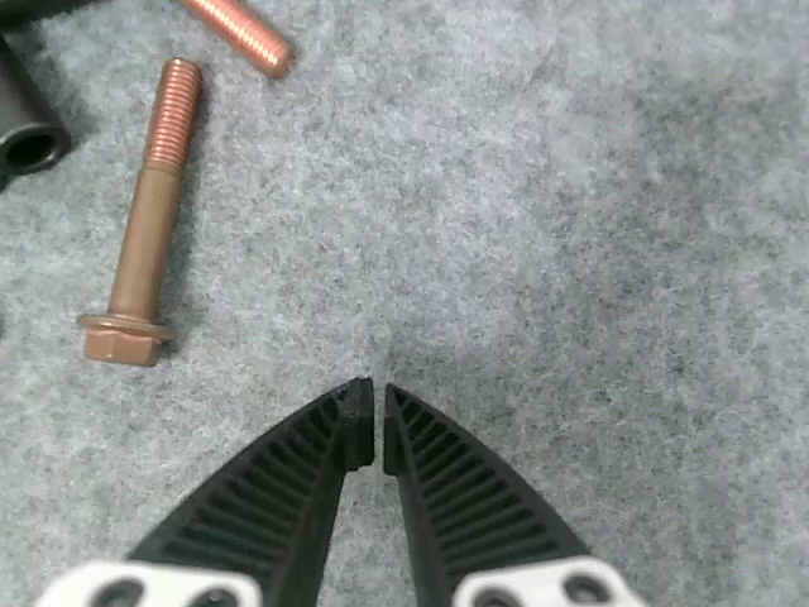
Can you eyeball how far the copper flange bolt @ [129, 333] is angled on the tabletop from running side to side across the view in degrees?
87
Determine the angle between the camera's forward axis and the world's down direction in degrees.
6
